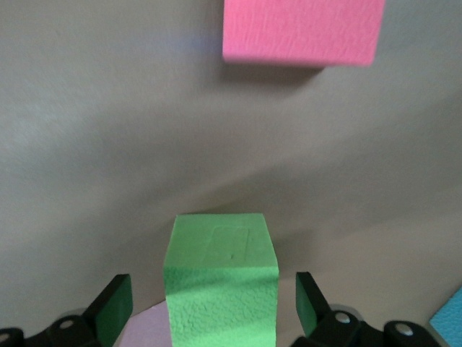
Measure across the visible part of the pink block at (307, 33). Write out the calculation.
True size ~ 5.7 cm
Edge pixels: (224, 33), (378, 33)
Size in pixels = 378 - 224 = 154 px
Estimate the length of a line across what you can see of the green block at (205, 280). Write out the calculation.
True size ~ 5.5 cm
Edge pixels: (164, 280), (277, 280)
Size in pixels = 277 - 164 = 113 px
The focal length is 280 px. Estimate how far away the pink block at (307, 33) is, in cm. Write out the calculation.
Depth = focal length * true size / size in pixels = 280 * 5.7 / 154 = 10.4 cm
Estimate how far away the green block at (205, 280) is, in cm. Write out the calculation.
Depth = focal length * true size / size in pixels = 280 * 5.5 / 113 = 13.6 cm
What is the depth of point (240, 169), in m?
0.184
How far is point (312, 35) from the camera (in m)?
0.102
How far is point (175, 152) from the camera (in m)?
0.180
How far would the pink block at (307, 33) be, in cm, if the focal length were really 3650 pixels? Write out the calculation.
Depth = focal length * true size / size in pixels = 3650 * 5.7 / 154 = 135.1 cm
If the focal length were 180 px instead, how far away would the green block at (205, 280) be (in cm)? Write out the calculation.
Depth = focal length * true size / size in pixels = 180 * 5.5 / 113 = 8.8 cm
